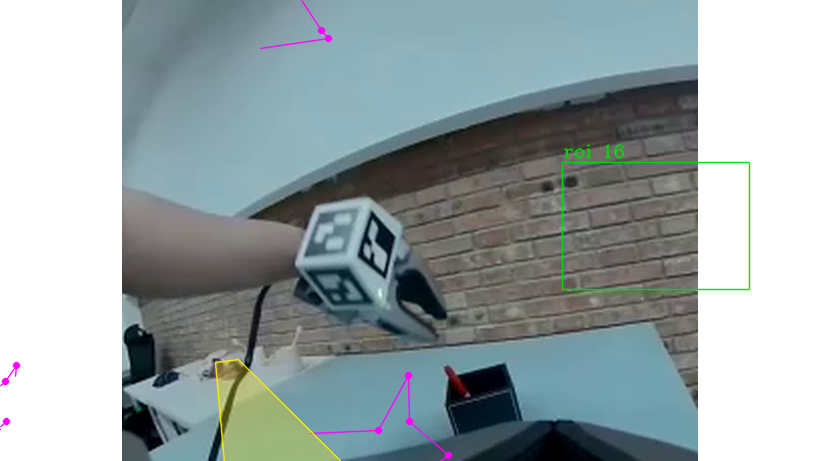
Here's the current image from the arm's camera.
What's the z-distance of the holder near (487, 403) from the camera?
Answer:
Roughly 31.2 cm.
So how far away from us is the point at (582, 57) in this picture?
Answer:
Roughly 61.2 cm.
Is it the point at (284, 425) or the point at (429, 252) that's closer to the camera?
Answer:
The point at (284, 425).
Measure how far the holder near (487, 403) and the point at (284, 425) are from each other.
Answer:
Roughly 55.9 cm.
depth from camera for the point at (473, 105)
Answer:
Roughly 76.8 cm.
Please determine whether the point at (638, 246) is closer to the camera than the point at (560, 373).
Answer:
Nope.
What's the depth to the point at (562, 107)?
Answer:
Roughly 75.3 cm.
